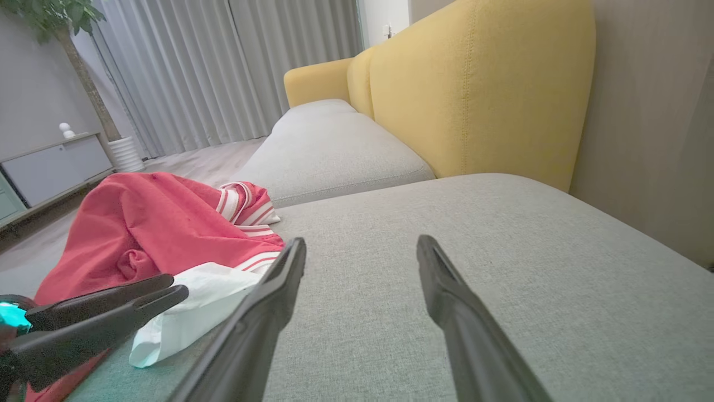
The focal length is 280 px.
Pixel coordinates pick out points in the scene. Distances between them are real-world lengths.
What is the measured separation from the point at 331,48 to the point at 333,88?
1.009 metres

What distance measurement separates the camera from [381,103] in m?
1.294

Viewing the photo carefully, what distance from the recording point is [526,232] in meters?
0.301

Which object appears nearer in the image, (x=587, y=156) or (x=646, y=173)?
(x=646, y=173)

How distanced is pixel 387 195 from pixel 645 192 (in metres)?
0.501

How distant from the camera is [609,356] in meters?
0.179

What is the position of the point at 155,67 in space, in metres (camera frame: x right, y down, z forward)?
(-2.276, -1.755, 3.008)

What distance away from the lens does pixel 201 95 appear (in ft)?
10.613

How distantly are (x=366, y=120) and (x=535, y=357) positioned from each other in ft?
3.866

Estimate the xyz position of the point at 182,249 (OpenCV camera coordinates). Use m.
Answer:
(-0.180, 0.027, 0.280)

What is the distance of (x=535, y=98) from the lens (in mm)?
538

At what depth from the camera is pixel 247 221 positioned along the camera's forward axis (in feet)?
1.223

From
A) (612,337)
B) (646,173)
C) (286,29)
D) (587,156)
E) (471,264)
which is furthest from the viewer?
(286,29)

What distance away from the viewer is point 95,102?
8.488ft

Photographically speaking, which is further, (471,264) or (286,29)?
(286,29)

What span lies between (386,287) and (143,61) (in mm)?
4112

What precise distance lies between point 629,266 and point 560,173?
0.470 m

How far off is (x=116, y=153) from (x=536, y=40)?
3463 millimetres

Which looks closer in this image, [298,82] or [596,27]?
[596,27]

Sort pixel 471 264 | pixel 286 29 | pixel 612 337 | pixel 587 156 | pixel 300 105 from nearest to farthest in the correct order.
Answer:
1. pixel 612 337
2. pixel 471 264
3. pixel 587 156
4. pixel 300 105
5. pixel 286 29

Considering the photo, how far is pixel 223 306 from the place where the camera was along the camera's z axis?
0.242 meters

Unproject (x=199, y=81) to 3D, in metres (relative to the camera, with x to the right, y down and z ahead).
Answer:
(-1.837, -1.656, 3.148)

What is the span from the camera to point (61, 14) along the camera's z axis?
218.6 cm
